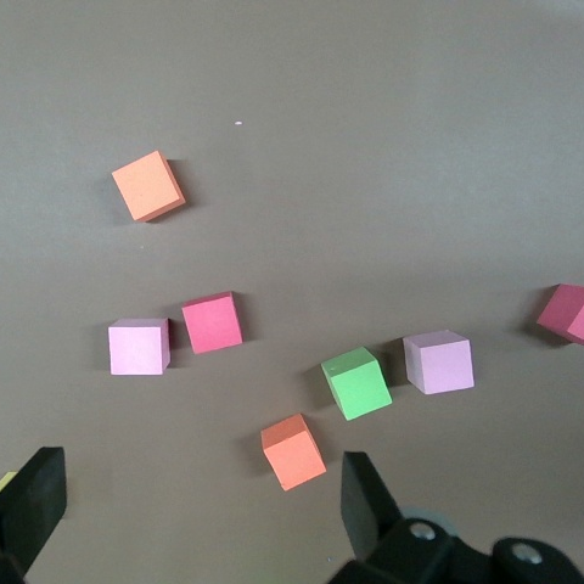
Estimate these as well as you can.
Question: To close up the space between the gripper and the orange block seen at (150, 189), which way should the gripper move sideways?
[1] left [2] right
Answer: 1

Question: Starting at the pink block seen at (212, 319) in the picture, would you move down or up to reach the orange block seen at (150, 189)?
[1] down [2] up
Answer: 2

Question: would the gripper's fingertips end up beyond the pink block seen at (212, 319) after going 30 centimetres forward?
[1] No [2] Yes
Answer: 1

